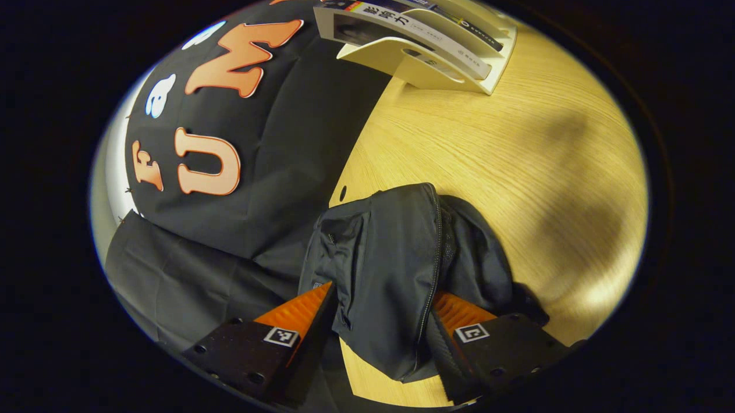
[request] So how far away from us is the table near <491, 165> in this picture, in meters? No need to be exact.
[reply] ~0.16 meters
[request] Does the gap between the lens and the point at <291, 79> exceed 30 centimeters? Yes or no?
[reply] yes
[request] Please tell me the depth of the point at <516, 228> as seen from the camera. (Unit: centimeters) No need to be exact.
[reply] ~12 centimeters
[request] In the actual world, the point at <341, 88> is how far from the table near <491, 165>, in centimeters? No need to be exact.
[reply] ~54 centimeters
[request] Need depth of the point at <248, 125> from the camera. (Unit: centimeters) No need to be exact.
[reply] ~46 centimeters
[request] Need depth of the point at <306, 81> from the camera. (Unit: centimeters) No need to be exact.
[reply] ~42 centimeters
